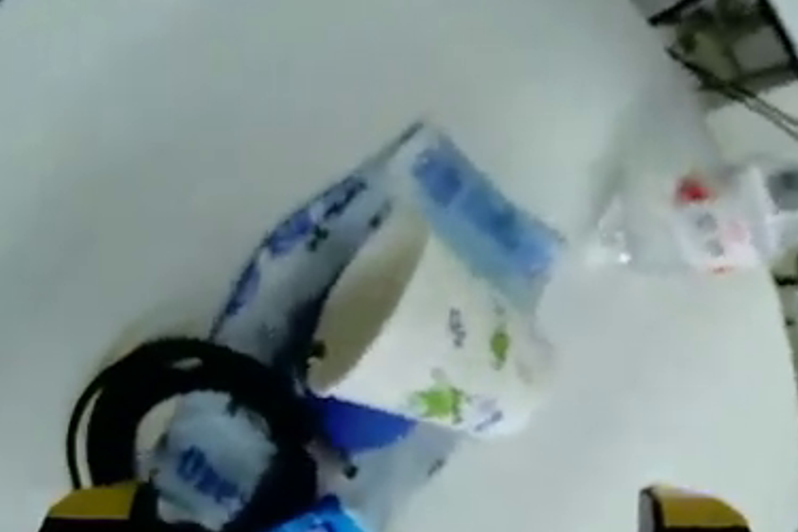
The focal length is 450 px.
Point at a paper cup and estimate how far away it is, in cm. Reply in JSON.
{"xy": [416, 337], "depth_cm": 13.8}
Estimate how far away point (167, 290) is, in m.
0.183
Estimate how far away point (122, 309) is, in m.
0.174
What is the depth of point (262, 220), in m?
0.200
